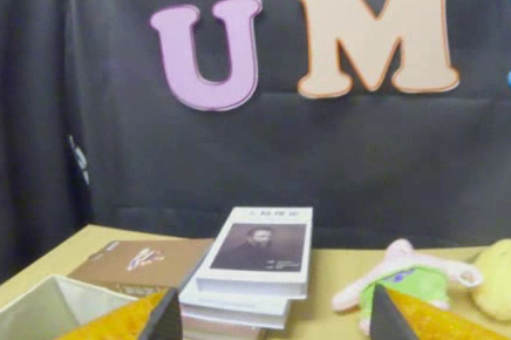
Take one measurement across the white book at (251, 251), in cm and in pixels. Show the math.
True span ~ 16.5 cm
Edges: (209, 251), (310, 253)
Span in pixels = sqrt((310 - 209)**2 + (253 - 251)**2) = 101 px
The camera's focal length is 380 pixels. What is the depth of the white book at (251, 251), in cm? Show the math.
Depth = focal length * true span / span in pixels = 380 * 16.5 / 101 = 62.1 cm
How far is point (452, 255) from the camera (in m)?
0.709
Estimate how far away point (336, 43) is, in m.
0.840
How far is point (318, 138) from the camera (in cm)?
91.8
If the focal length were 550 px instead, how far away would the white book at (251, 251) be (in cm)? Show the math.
Depth = focal length * true span / span in pixels = 550 * 16.5 / 101 = 89.9 cm
